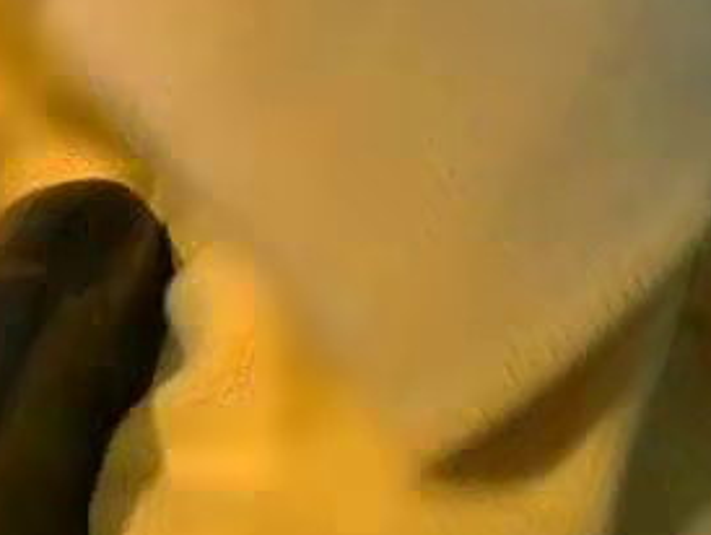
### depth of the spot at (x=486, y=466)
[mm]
approximately 72 mm

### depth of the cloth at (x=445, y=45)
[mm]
approximately 67 mm

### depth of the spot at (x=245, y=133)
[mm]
approximately 73 mm

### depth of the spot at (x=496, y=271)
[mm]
approximately 69 mm

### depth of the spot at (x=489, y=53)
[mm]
approximately 67 mm

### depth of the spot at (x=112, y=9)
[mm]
approximately 75 mm

